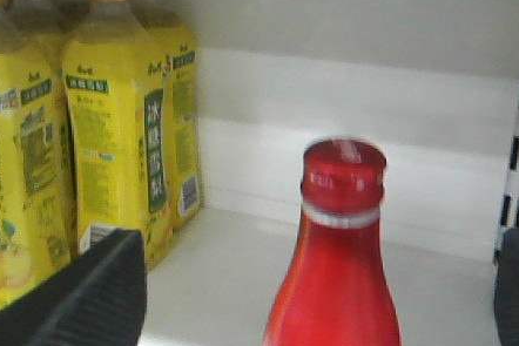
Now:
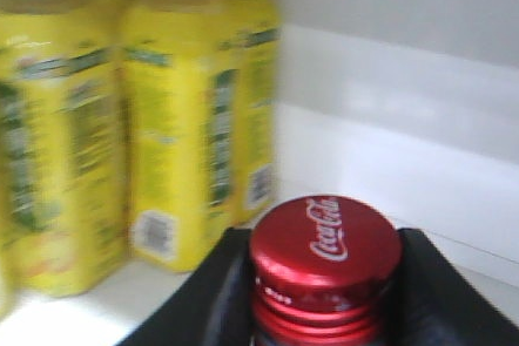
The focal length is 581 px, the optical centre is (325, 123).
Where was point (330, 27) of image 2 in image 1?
[238, 48]
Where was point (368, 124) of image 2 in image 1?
[279, 128]
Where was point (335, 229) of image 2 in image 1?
moved
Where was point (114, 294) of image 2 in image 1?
hidden
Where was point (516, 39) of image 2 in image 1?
[390, 45]
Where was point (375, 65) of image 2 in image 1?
[280, 76]
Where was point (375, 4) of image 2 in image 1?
[275, 25]
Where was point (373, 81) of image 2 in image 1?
[280, 90]
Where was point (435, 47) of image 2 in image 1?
[328, 57]
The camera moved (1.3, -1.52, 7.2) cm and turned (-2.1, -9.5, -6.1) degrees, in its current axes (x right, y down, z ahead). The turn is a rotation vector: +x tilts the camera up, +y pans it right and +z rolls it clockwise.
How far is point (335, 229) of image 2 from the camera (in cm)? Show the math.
Same point in image 1: it moved, so can't triangulate
Depth by eye ≈ 10.1 cm
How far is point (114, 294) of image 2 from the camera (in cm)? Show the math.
Same point in image 1: hidden, so can't triangulate
Depth by eye ≈ 37.1 cm
